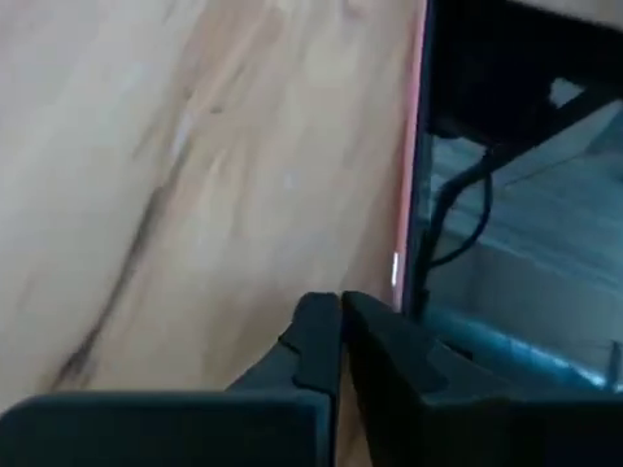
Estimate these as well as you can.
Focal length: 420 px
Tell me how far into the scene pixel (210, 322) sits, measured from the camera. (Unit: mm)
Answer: 87 mm
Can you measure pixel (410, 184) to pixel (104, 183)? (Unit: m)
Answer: 0.069 m
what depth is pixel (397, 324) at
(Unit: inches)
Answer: 3.2 in
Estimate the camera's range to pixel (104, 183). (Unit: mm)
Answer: 89 mm
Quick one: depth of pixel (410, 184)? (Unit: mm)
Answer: 101 mm
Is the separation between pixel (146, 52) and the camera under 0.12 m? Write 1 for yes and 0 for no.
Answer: 1
